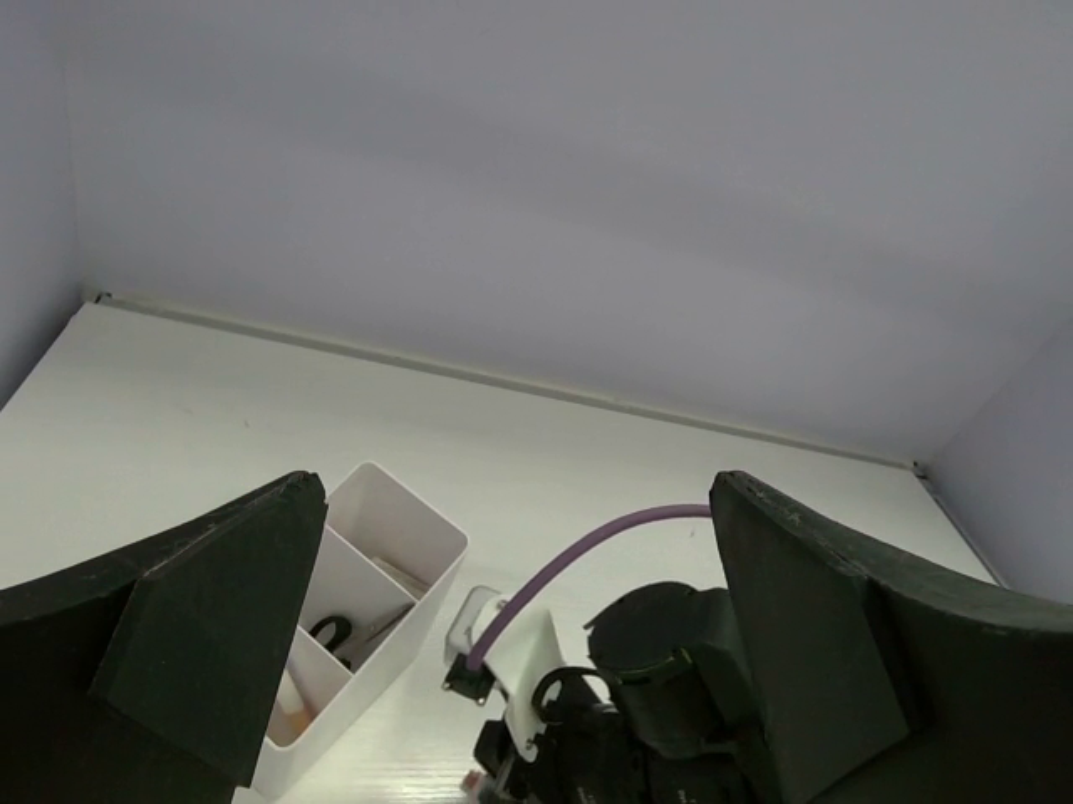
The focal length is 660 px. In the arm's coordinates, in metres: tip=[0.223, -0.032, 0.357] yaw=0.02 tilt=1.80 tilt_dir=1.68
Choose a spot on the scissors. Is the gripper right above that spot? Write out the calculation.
Scissors: pixel (352, 645)
Spot straight below the gripper: below the image
Offset right in the image ~ -0.021 m
Offset up in the image ~ 0.144 m
Image right, in the arm's axes = (cos(yaw), sin(yaw)) = (cos(0.02), sin(0.02)) = (1.000, 0.020)
Image up, in the arm's axes = (-sin(yaw), cos(yaw)) = (-0.020, 1.000)
Move = offset right * image right + offset up * image up = -0.021 * (1.000, 0.020) + 0.144 * (-0.020, 1.000) = (-0.024, 0.144) m
Goal = tip + move = (0.223, -0.032) + (-0.024, 0.144) = (0.199, 0.112) m
Length of the move = sqrt((-0.024)**2 + 0.144**2) = 0.146 m
Lined up (within 0.02 m)? 0.146 >= 0.02, so no
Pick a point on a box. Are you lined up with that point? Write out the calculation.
Box: pixel (381, 523)
Spot straight below the gripper: below the image
Offset right in the image ~ -0.024 m
Offset up in the image ~ 0.207 m
Image right, in the arm's axes = (cos(yaw), sin(yaw)) = (cos(0.02), sin(0.02)) = (1.000, 0.020)
Image up, in the arm's axes = (-sin(yaw), cos(yaw)) = (-0.020, 1.000)
Move = offset right * image right + offset up * image up = -0.024 * (1.000, 0.020) + 0.207 * (-0.020, 1.000) = (-0.028, 0.207) m
Goal = tip + move = (0.223, -0.032) + (-0.028, 0.207) = (0.195, 0.175) m
Length of the move = sqrt((-0.028)**2 + 0.207**2) = 0.209 m
Lined up (within 0.02 m)? 0.209 >= 0.02, so no
